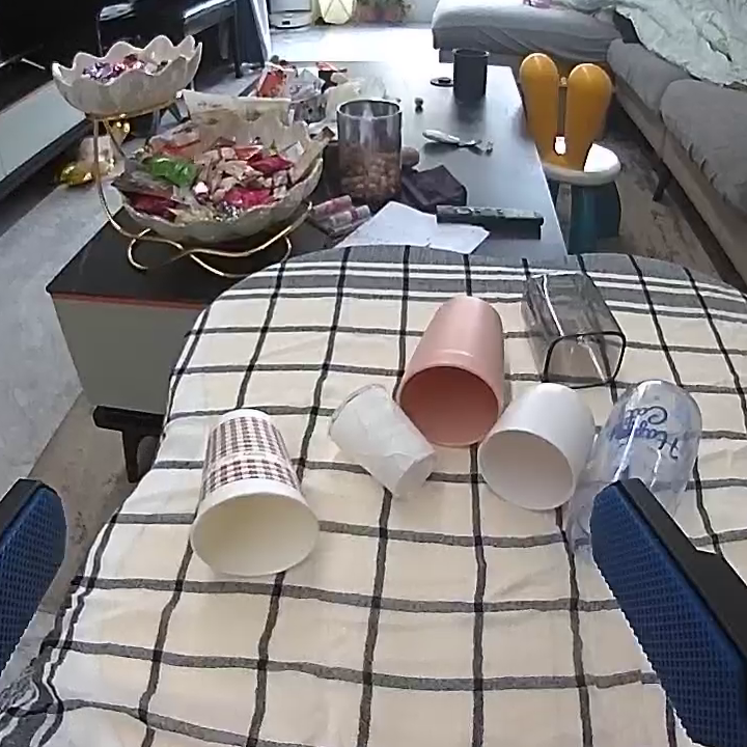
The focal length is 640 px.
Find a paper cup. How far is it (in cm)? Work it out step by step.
Pixel: (372, 431)
Edge pixels: (346, 398), (420, 486)
Apparent size = √((420 - 346)² + (486 - 398)²) = 115 px
Actual size ≈ 7.6 cm
Depth = focal length · actual size / apparent size = 640 · 7.6 / 115 = 42.3 cm
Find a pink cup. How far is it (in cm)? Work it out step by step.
Pixel: (452, 384)
Edge pixels: (415, 351), (504, 395)
Apparent size = √((504 - 415)² + (395 - 351)²) = 99 px
Actual size ≈ 6.8 cm
Depth = focal length · actual size / apparent size = 640 · 6.8 / 99 = 44.0 cm
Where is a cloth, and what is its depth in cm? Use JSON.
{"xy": [689, 4], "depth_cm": 196.3}
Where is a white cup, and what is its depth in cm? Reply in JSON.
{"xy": [533, 453], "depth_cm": 37.3}
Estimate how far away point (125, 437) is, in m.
1.016
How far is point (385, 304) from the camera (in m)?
0.594
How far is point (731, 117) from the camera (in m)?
1.299
